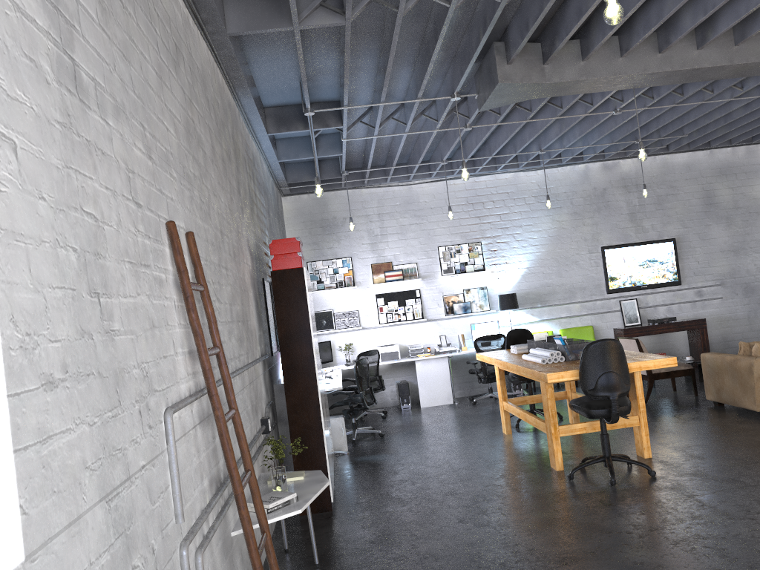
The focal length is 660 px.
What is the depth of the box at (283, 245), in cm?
561.7
